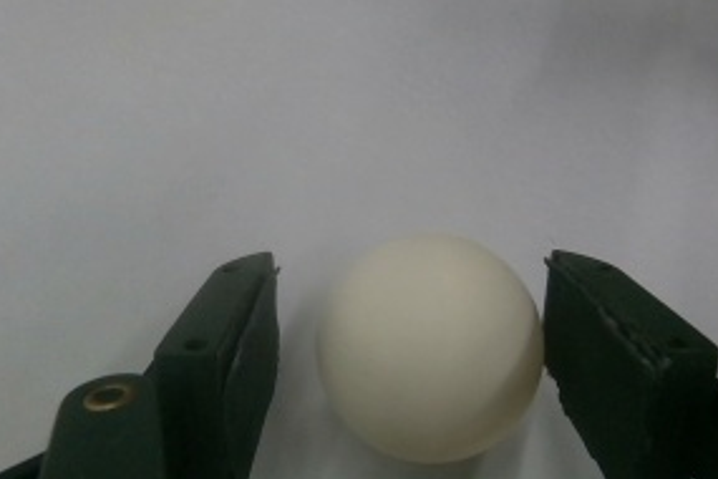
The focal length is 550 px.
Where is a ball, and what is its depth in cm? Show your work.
Position in the image: (432, 346)
Edges: (430, 235), (430, 462)
Apparent span = 462 - 235 = 227 px
True span ≈ 4.0 cm
Depth = focal length * true span / apparent span = 550 * 4.0 / 227 = 9.7 cm
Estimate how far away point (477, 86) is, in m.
0.182
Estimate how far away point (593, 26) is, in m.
0.212
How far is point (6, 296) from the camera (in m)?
0.121
